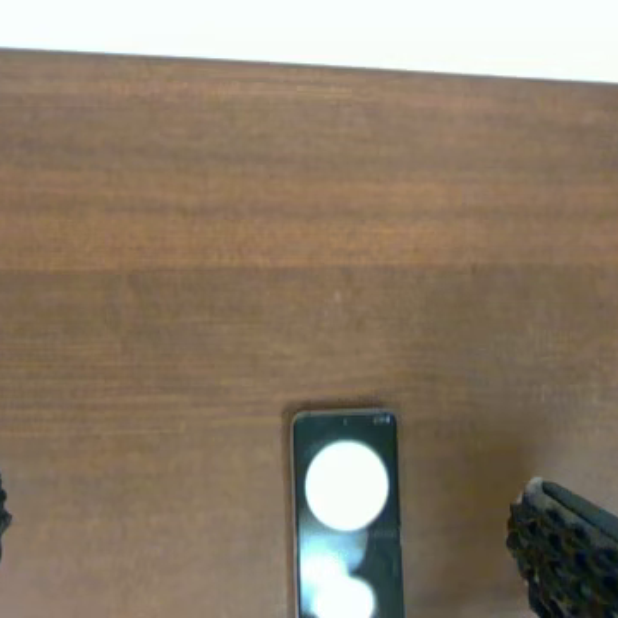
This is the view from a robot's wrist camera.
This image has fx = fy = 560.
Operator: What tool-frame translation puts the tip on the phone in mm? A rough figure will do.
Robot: Right 50 mm, down 226 mm, forward 183 mm
